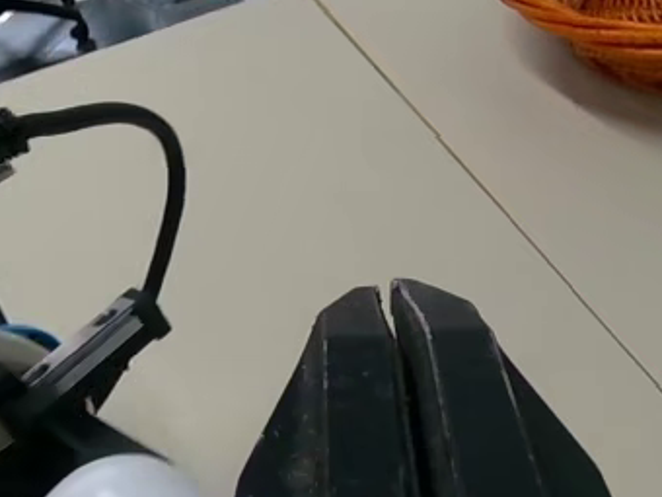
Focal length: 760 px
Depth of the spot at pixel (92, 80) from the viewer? roughly 22.6 in
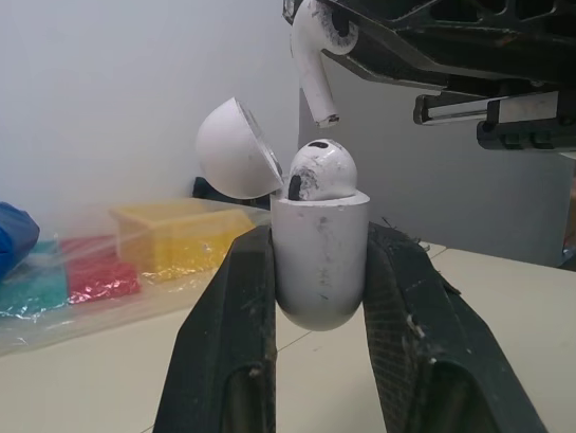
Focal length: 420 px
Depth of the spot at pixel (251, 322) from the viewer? roughly 2.5 in
